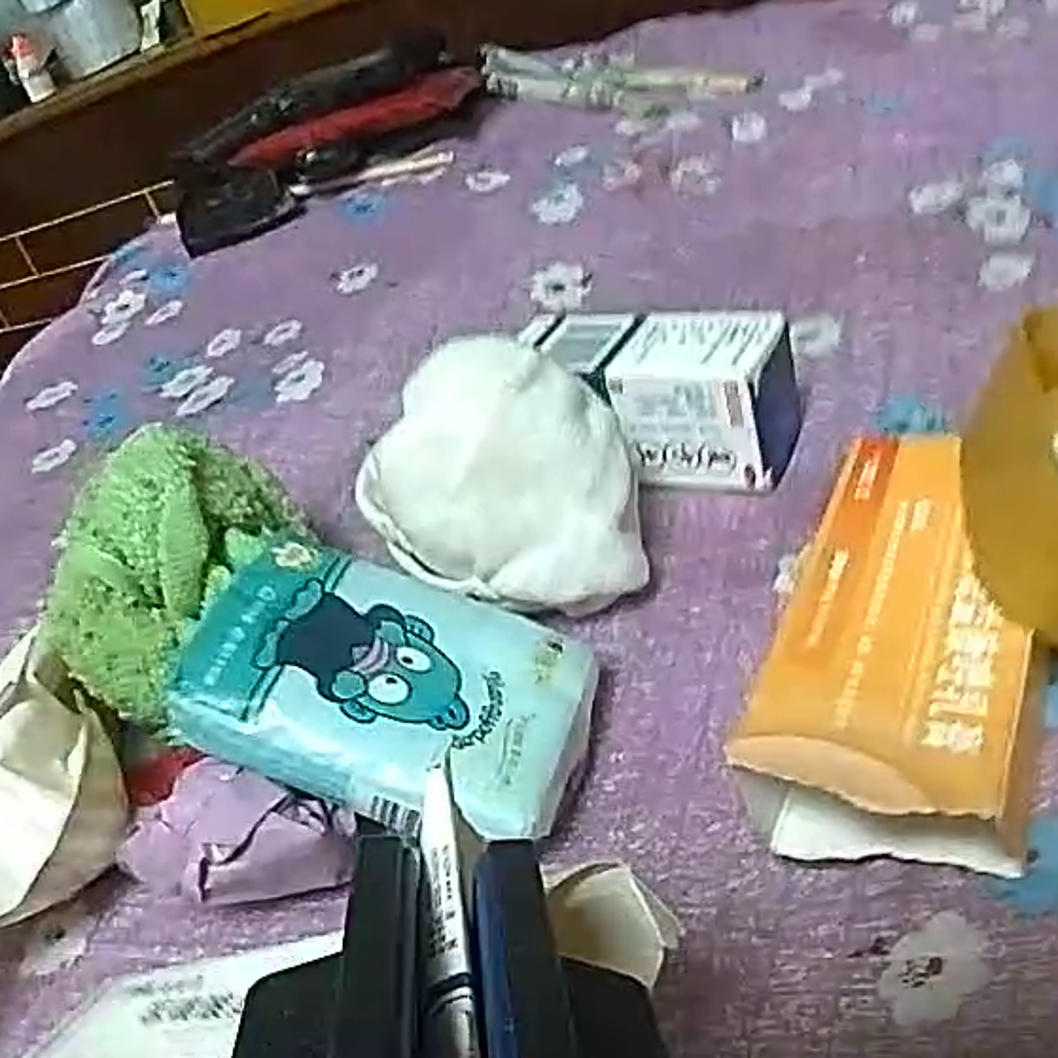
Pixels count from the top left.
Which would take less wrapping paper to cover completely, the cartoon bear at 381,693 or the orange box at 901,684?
the cartoon bear
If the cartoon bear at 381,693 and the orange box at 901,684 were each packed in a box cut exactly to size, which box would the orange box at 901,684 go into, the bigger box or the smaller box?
the bigger box
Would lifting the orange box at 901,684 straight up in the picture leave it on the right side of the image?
yes
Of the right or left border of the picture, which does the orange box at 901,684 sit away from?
left
